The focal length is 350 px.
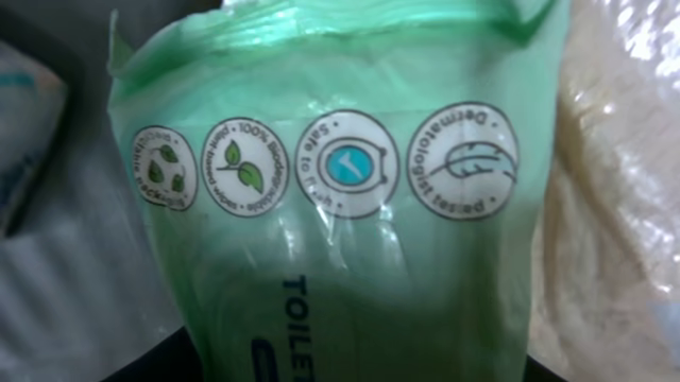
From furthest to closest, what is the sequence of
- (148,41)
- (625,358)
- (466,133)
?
(625,358) > (148,41) > (466,133)

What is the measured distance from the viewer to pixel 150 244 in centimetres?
9.2

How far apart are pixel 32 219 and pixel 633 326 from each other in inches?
6.48

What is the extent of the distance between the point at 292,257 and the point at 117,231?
61 millimetres

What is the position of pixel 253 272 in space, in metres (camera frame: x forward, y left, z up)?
(0.058, 0.015, -0.013)

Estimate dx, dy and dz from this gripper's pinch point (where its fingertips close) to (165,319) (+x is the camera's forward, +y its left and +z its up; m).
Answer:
(0.004, 0.050, -0.003)

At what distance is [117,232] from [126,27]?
0.167 feet

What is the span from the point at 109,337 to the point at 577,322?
0.135 m

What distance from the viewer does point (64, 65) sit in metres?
0.077

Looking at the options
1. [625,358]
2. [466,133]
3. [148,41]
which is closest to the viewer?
[466,133]

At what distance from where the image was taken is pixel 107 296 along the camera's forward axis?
0.097 meters

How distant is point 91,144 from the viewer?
0.271 ft

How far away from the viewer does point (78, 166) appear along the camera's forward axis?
0.277ft

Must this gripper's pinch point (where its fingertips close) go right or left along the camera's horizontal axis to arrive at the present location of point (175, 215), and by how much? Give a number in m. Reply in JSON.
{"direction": "left", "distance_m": 0.028}

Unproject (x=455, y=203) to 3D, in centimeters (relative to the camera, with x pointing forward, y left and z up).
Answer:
(5.4, -1.8, -0.2)

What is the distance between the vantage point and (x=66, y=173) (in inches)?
3.35

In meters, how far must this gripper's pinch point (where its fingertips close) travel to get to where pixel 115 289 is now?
0.063

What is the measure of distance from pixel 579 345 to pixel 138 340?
12.7cm

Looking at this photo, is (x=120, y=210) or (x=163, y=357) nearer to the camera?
(x=163, y=357)

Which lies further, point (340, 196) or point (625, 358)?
point (625, 358)

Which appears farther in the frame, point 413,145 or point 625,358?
point 625,358

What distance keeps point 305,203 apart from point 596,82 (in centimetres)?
7.4

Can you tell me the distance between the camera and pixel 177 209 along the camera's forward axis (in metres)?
0.060

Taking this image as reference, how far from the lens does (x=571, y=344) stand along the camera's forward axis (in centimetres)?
9.7

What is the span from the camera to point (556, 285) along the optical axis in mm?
95

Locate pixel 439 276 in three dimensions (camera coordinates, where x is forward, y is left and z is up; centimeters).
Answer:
(5.5, -1.6, -1.4)
